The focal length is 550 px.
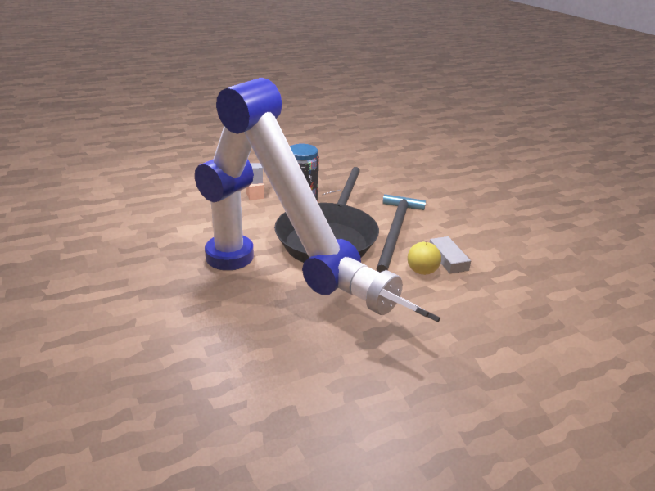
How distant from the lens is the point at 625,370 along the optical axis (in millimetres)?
970

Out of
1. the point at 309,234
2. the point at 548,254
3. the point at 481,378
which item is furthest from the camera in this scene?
the point at 548,254

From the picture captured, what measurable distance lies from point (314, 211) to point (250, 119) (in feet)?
0.67

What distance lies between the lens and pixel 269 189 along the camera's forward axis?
4.959ft

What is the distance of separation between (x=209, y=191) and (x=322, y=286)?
29.4 centimetres

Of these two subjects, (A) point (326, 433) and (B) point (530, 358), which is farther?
(B) point (530, 358)

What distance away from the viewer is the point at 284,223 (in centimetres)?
130.1

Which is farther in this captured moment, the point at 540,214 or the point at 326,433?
the point at 540,214

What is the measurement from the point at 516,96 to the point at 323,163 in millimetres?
1107

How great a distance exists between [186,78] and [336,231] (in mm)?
1394

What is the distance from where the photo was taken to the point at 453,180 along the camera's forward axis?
1.60 metres

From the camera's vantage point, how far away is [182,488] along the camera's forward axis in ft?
2.44

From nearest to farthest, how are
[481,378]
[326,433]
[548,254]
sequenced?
[326,433] → [481,378] → [548,254]

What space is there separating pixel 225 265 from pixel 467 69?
198.3 cm

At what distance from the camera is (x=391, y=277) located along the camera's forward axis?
976mm

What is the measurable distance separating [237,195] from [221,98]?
22.4 centimetres

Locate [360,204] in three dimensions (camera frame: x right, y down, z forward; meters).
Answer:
(0.088, -0.107, 1.455)

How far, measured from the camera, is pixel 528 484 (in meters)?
0.77

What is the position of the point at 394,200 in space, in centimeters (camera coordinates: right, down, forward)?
(17.5, -11.7, 144.1)

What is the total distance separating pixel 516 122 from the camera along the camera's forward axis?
80.94 inches

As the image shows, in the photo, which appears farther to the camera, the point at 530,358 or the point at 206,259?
the point at 206,259

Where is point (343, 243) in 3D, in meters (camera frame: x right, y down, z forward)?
(0.031, -0.004, 1.075)

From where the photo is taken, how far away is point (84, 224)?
131.7 centimetres
